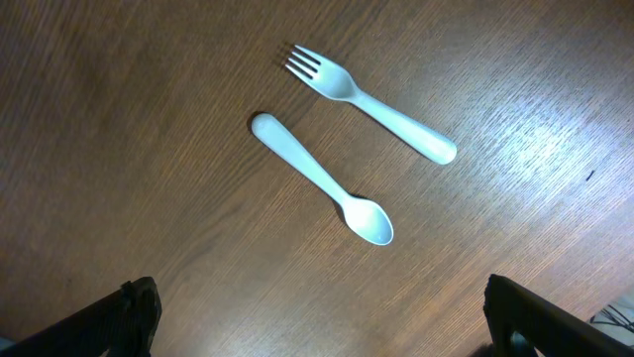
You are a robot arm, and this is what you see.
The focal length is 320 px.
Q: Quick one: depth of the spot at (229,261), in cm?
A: 31.3 cm.
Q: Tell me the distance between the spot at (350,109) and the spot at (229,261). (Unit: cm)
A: 18.4 cm.
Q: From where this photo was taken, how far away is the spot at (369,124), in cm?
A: 26.9 cm.
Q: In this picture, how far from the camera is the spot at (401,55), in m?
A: 0.251 m.
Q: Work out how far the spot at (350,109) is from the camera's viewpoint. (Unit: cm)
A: 26.4 cm.
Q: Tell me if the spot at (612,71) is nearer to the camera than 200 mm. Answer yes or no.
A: No.
